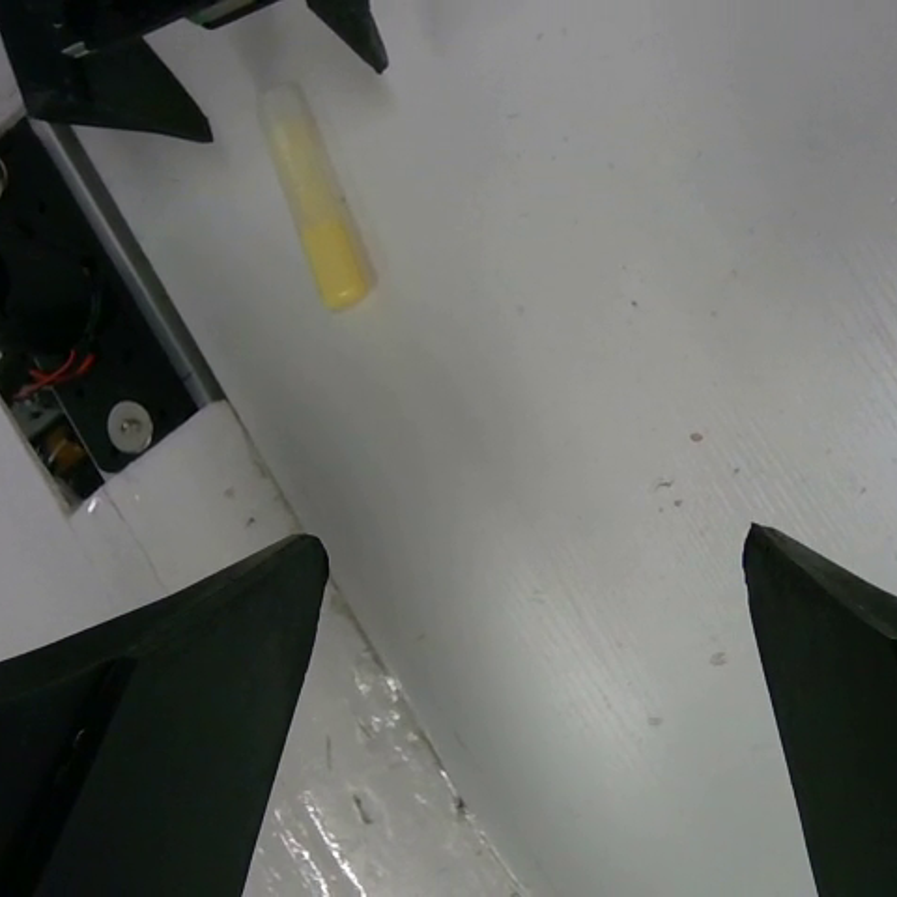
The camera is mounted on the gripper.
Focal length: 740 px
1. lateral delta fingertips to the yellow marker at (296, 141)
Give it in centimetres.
13.1 to the left
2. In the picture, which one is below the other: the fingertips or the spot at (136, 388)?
the fingertips
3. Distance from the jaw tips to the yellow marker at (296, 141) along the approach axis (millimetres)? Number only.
292
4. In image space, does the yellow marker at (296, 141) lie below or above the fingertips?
above
